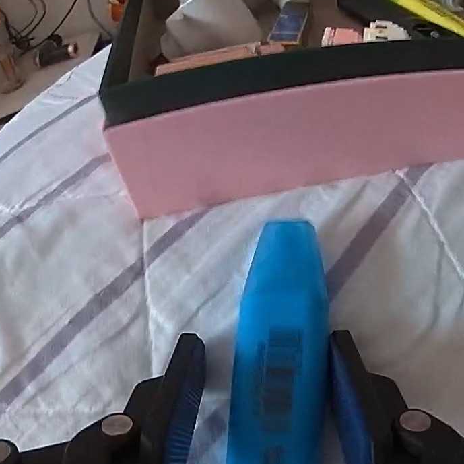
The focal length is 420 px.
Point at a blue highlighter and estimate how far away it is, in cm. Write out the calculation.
Position in the image: (283, 328)
Edge pixels: (232, 387), (326, 395)
Apparent span = sqrt((326 - 232)**2 + (395 - 387)**2) = 94 px
Real span ~ 2.4 cm
Depth = focal length * real span / apparent span = 420 * 2.4 / 94 = 10.7 cm
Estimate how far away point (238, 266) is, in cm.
14.4
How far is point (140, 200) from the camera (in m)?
0.16
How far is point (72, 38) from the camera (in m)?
1.07
